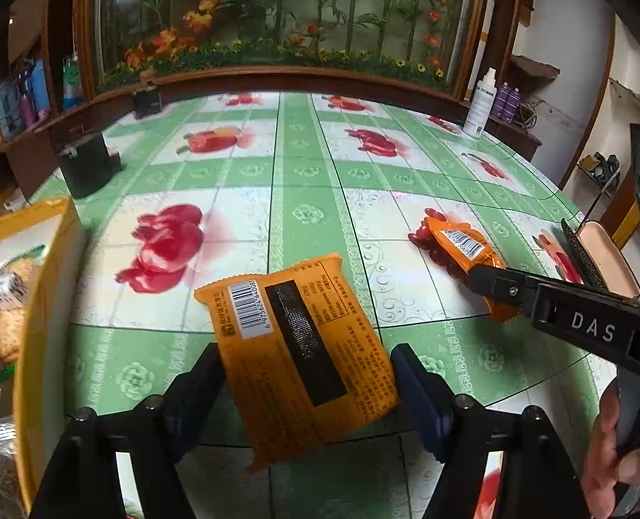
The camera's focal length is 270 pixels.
(1) Say the depth of pixel (246, 99). Measure in cm. Round it. Format: JSON
Solution: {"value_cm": 43}
(2) How far off is pixel (341, 390) from whoever took this picture (cm)? Round it. Format: JSON
Solution: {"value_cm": 10}
(3) Distance from camera: which is greater, pixel (532, 359) or pixel (112, 233)? Format: JSON
Solution: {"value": "pixel (112, 233)"}
